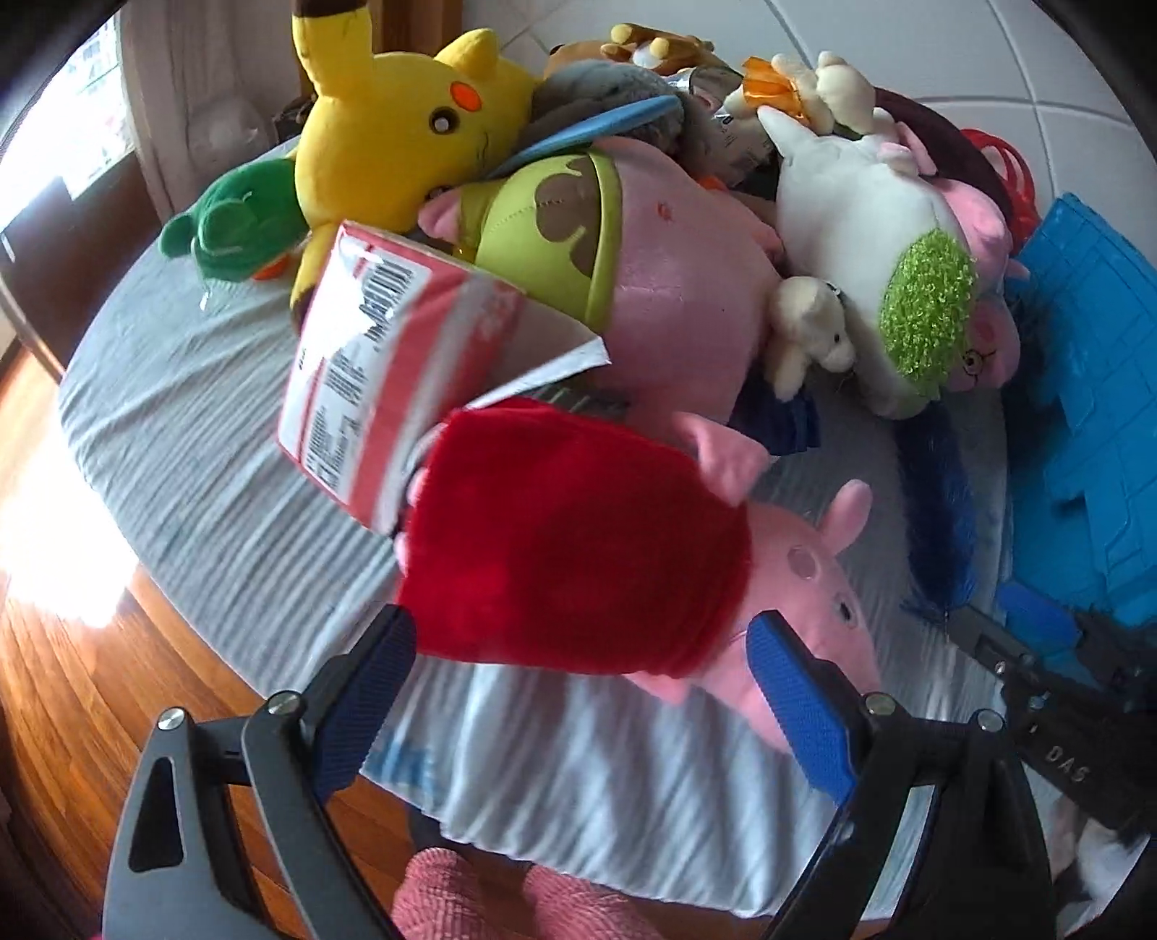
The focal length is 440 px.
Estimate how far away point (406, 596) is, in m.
0.127
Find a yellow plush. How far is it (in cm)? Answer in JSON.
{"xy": [399, 129], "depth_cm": 16.8}
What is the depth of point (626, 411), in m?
0.217
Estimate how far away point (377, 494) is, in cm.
16.7
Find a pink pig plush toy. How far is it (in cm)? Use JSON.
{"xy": [560, 540], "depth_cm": 12.3}
